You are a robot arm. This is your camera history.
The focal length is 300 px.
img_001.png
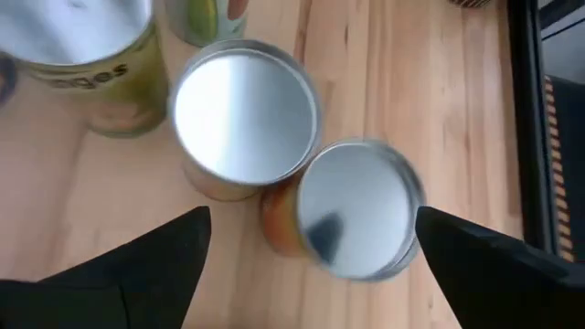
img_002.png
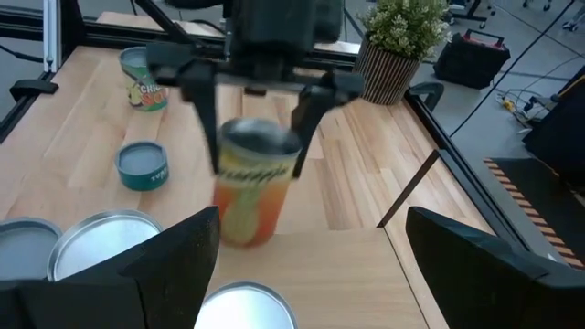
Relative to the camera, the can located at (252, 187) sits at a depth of 246 mm.
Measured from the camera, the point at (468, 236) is 79 mm away.
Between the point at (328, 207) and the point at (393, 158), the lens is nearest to the point at (328, 207).
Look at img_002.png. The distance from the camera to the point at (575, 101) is 1995 mm.
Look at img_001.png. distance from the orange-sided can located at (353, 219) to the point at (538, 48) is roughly 344 mm
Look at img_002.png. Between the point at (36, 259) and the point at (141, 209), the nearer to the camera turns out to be the point at (36, 259).
